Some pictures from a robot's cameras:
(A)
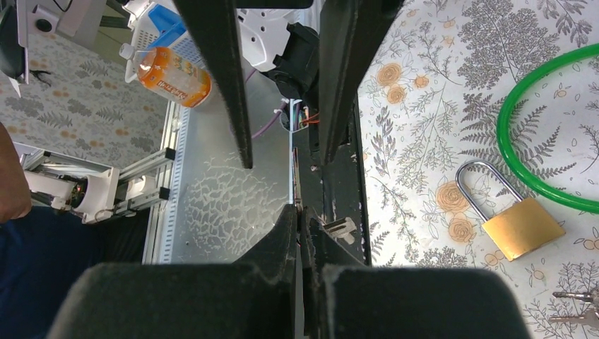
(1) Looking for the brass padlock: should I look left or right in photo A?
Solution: right
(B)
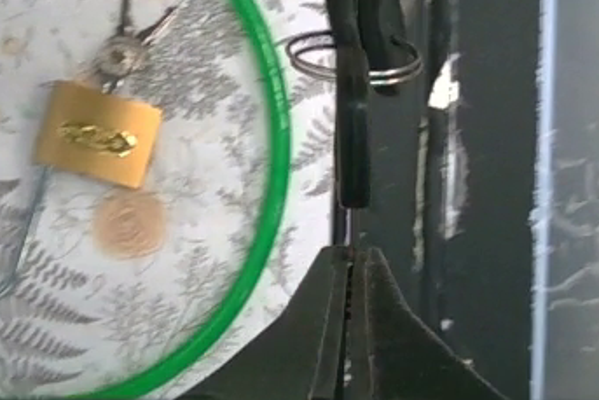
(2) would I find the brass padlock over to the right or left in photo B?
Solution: left
